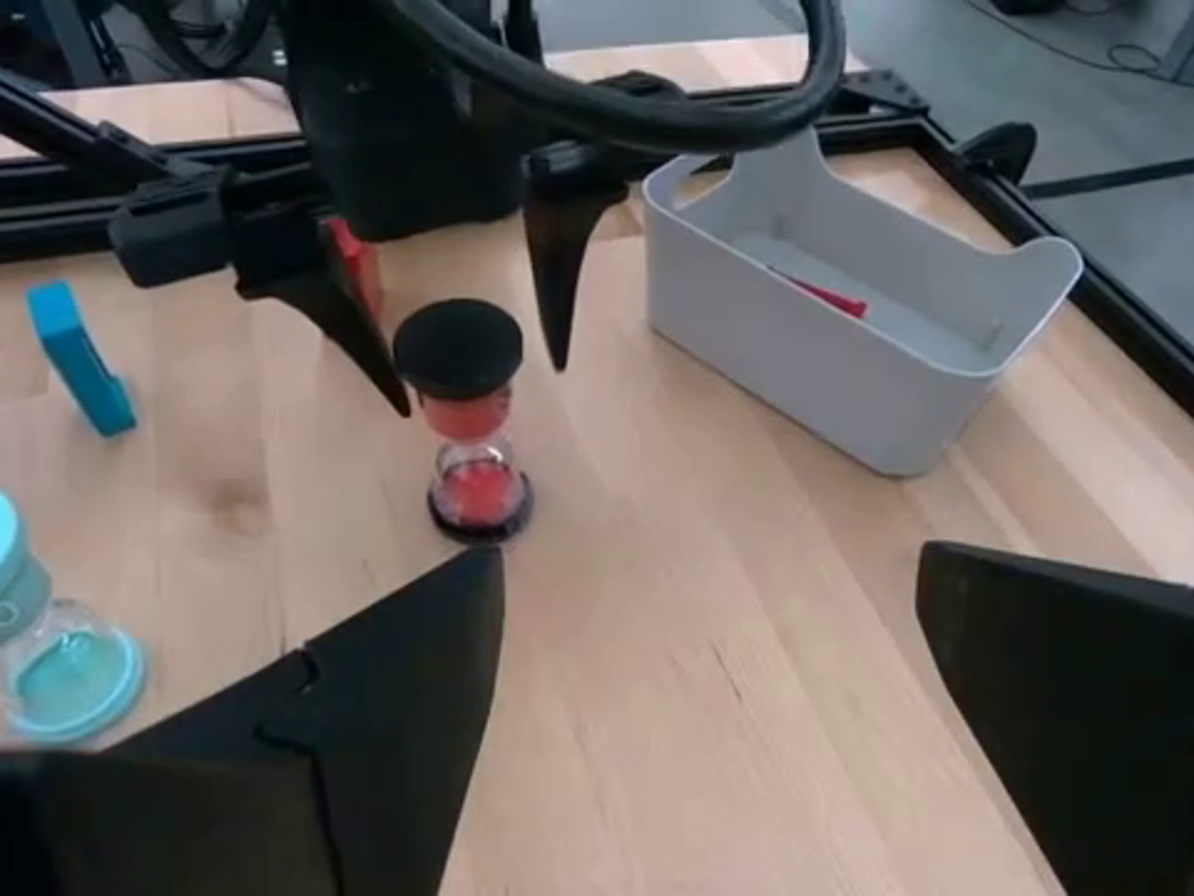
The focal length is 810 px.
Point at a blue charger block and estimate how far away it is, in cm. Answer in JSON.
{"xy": [93, 384], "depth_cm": 35.0}
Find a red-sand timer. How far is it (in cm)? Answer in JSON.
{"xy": [458, 339], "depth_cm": 29.1}
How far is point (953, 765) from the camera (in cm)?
31.2
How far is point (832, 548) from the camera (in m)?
0.371
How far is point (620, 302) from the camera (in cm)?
46.8
